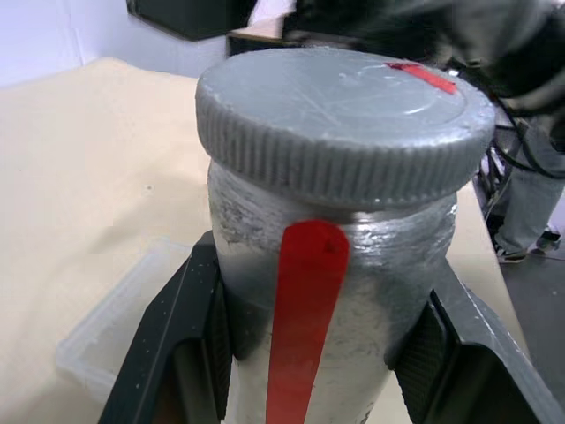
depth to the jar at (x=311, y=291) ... 6 centimetres.
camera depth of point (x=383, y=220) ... 5 centimetres.
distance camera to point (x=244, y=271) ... 6 centimetres.
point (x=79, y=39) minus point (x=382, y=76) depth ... 59 centimetres.
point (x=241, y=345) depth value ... 7 centimetres.
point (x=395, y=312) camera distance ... 6 centimetres.
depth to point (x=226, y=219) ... 6 centimetres.
